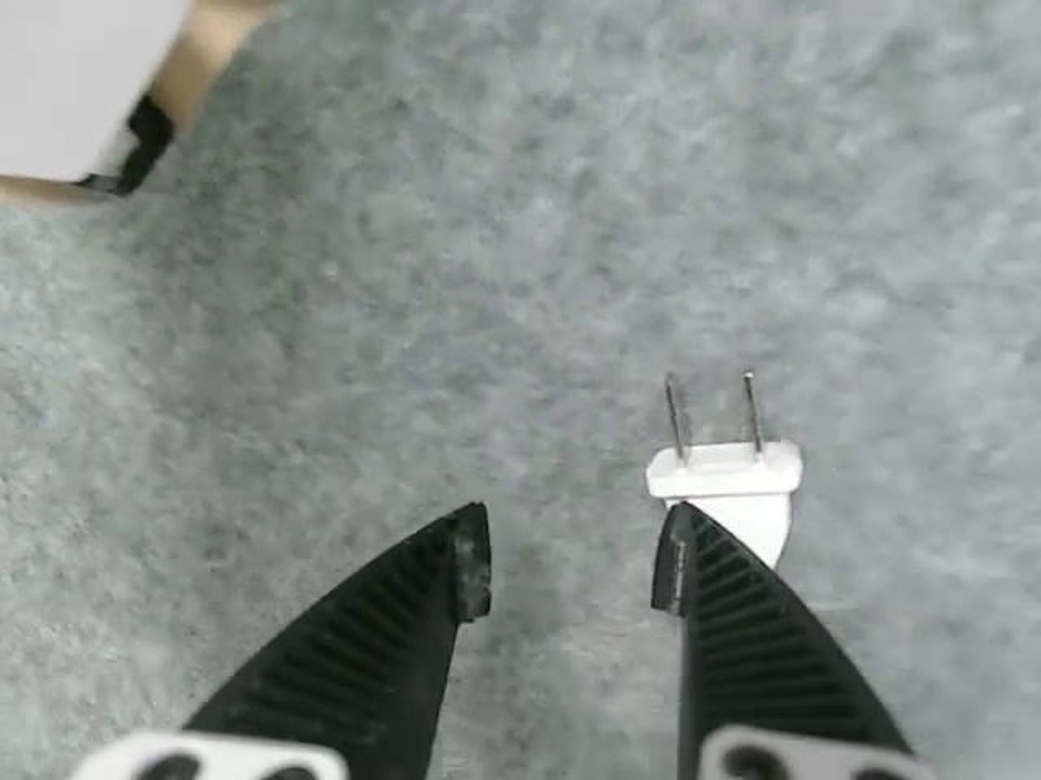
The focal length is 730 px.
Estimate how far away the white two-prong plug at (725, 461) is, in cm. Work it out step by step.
Real size ≈ 2.3 cm
Edges: (666, 449), (801, 478)
Apparent size = √((801 − 666)² + (478 − 449)²) = 138 px
Depth = focal length × real size / apparent size = 730 × 2.3 / 138 = 12.2 cm
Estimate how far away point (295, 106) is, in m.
0.135
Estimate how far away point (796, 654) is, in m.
0.088
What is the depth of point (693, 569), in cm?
10.5
